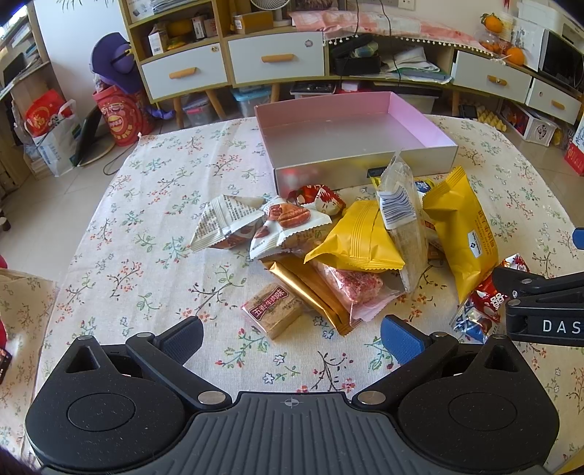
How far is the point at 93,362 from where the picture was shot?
0.07 m

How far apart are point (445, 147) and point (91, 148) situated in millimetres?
1744

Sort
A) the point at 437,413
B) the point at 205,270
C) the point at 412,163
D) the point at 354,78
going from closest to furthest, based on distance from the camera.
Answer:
1. the point at 437,413
2. the point at 205,270
3. the point at 412,163
4. the point at 354,78

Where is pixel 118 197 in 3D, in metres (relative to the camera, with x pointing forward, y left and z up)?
(0.371, 0.284, 0.090)

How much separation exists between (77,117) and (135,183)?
1354 mm

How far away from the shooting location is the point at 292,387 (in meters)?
0.20

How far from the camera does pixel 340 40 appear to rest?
791 millimetres

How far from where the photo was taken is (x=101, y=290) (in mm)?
269

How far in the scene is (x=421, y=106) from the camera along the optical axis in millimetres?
1027

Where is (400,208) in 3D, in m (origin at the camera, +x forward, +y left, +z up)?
(0.175, -0.074, 0.031)

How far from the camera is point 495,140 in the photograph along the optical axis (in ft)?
1.31

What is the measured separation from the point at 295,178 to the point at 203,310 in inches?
6.69

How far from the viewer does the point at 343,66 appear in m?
0.88

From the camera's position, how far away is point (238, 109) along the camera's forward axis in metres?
1.14

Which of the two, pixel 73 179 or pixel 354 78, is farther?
pixel 73 179

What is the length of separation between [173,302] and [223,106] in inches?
44.60

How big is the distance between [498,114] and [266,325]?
1747 mm

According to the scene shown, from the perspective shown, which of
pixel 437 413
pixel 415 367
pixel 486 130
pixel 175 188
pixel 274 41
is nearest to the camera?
pixel 437 413

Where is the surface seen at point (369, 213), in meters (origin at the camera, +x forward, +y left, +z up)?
(0.211, -0.061, 0.032)

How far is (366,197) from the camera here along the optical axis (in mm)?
310

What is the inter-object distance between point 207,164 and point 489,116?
1.48m

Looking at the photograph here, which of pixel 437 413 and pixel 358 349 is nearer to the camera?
pixel 437 413

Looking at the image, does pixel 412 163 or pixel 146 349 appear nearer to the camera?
pixel 146 349
